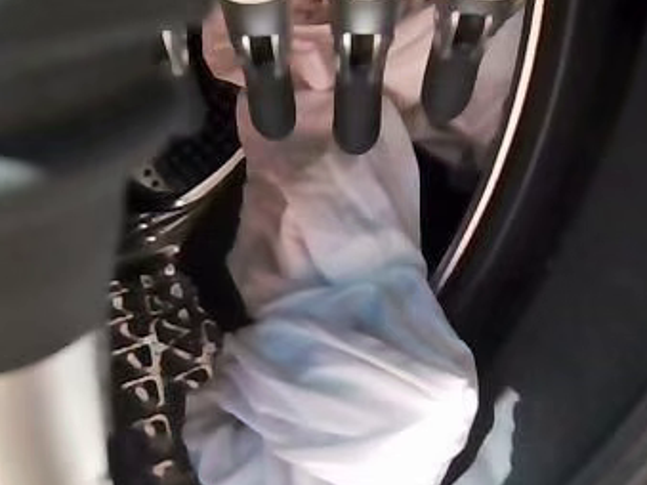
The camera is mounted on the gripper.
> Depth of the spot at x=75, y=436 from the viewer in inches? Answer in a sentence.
The depth of the spot at x=75, y=436 is 2.9 inches.
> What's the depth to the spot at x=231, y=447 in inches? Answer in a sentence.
From the lens, the spot at x=231, y=447 is about 9.5 inches away.
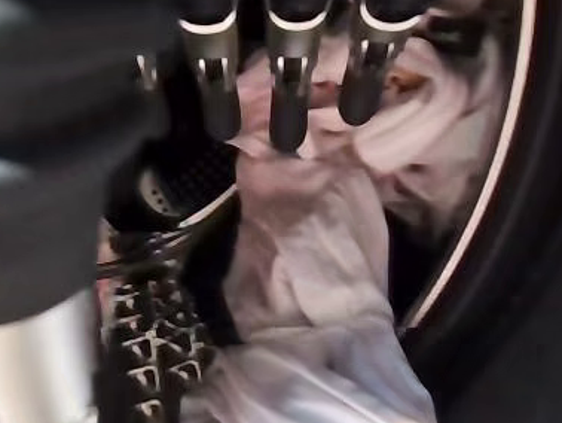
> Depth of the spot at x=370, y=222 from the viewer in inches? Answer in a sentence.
The depth of the spot at x=370, y=222 is 10.1 inches.
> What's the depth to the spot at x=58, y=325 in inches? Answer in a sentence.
From the lens, the spot at x=58, y=325 is about 2.6 inches away.
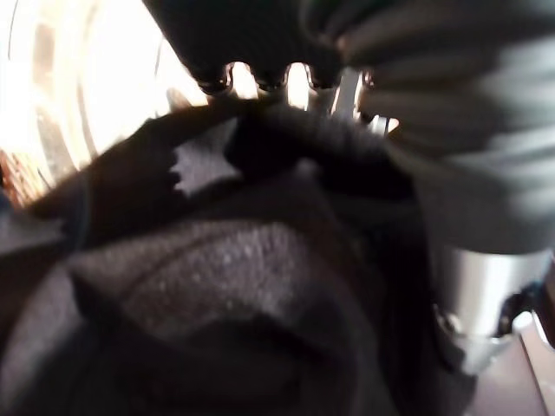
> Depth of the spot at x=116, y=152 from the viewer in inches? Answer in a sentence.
The depth of the spot at x=116, y=152 is 4.1 inches.
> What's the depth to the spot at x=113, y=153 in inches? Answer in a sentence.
From the lens, the spot at x=113, y=153 is about 4.1 inches away.
